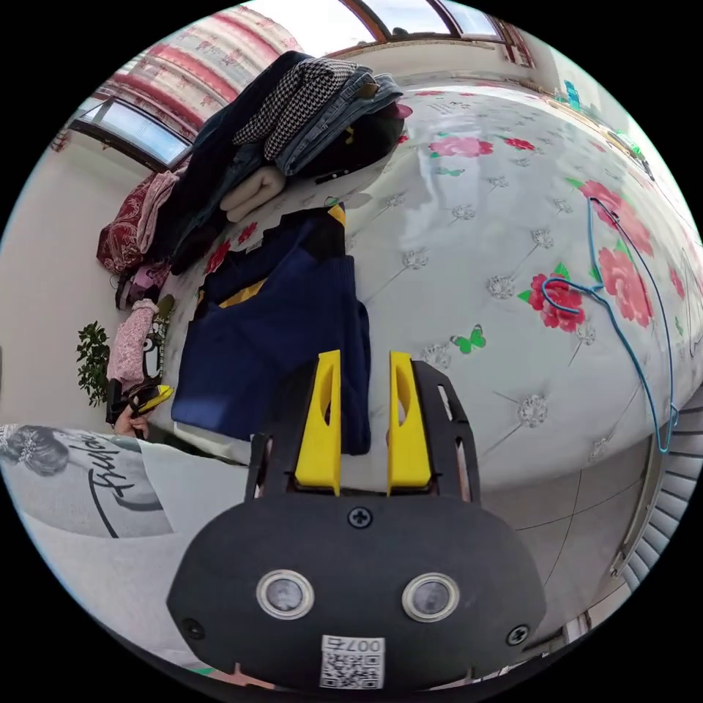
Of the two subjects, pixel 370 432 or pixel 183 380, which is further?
pixel 183 380

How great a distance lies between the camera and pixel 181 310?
22.47 inches

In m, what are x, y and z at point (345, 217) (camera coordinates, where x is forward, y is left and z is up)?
(0.303, 0.013, 0.240)

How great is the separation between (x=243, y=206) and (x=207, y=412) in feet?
1.916

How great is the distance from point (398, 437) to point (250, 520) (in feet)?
0.182

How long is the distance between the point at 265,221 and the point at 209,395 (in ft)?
1.470

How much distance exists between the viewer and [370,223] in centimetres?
28.5

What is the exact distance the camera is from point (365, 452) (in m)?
0.207

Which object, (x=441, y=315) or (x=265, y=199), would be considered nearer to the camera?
(x=441, y=315)

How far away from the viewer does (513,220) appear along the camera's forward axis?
19.2 centimetres

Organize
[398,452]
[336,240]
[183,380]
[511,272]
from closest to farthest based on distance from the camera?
[398,452], [511,272], [336,240], [183,380]

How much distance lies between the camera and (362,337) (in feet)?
0.797

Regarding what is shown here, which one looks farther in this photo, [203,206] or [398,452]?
[203,206]

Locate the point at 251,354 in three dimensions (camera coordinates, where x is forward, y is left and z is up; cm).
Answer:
(30.9, 16.4, 0.8)

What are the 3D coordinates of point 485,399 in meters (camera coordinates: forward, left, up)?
(0.175, -0.130, -0.040)

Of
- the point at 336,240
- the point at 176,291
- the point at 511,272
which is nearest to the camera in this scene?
the point at 511,272

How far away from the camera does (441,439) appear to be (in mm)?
69

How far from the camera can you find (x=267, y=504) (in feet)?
0.152

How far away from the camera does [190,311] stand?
0.524 metres

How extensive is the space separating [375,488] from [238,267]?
0.514m

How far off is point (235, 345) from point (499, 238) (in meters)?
0.446

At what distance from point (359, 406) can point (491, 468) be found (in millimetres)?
152

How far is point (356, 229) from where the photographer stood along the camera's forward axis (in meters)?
0.293
